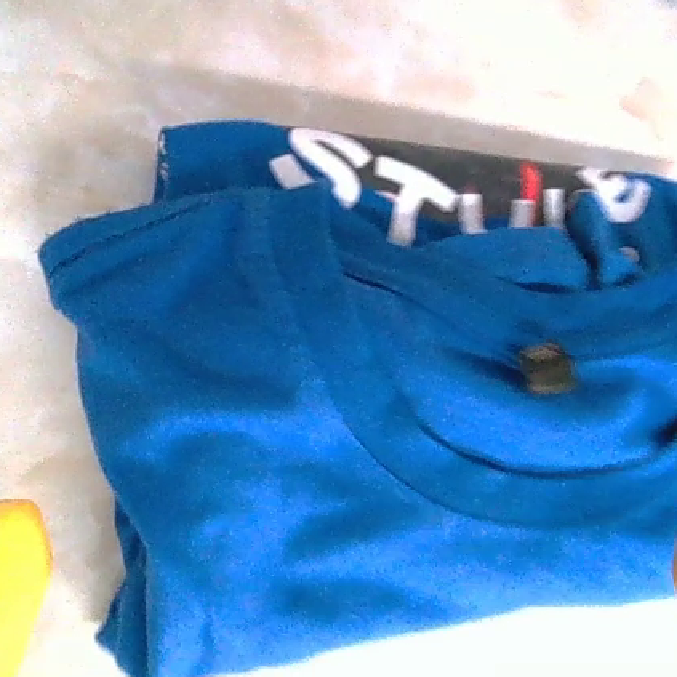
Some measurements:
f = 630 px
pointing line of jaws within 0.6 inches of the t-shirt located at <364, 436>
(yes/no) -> No
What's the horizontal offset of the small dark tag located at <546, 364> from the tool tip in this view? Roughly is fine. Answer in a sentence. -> The arm's lateral step to align the jaws with the small dark tag located at <546, 364> is 2 inches right.
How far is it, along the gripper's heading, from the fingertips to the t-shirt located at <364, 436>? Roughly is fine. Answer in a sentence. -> The remaining forward travel before the fingers are even with the t-shirt located at <364, 436> is 3 inches.
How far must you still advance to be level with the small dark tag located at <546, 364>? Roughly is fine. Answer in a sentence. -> Moving straight along its axis, the tool tip reaches the level of the small dark tag located at <546, 364> after 3 inches.
